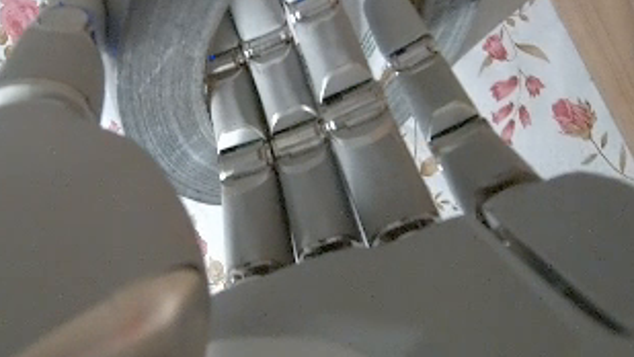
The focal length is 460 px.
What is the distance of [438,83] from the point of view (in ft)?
0.371

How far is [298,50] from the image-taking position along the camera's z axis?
118 millimetres

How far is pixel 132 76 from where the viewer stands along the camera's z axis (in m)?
0.101

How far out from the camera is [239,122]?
0.378ft

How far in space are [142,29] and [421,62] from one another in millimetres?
67

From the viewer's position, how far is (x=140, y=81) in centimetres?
10.3

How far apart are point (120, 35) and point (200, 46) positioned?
0.063ft

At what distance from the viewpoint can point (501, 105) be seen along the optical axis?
1.663 ft

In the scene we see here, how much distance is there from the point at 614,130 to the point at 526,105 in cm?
8.9

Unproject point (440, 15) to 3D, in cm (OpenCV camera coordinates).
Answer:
(3.3, -4.3, 13.4)

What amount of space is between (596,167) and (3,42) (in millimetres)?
646

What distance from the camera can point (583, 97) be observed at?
514mm

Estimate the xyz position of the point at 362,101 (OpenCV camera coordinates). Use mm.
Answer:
(10, -17, 109)

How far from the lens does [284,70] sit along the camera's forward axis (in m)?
0.115

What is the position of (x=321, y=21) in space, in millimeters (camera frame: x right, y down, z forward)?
(0, -37, 115)

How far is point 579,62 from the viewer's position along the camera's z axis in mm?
506

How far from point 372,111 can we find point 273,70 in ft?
0.088
